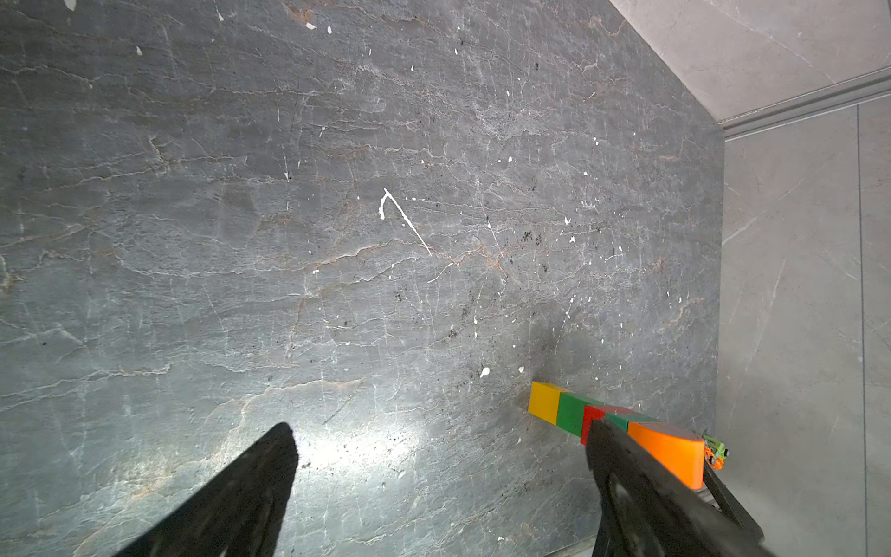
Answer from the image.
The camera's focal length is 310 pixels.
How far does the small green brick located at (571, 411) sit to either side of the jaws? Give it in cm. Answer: Looks like 12.3 centimetres right.
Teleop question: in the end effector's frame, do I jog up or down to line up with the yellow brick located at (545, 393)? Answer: Move down.
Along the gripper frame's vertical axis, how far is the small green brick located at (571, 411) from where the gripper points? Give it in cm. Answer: Go 16.5 centimetres down.
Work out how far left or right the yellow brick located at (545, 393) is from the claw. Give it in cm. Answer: About 10.9 centimetres right.
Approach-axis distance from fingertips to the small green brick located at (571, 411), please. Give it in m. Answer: 0.148 metres.
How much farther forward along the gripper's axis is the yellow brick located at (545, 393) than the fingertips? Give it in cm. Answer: Around 17.9 centimetres forward.
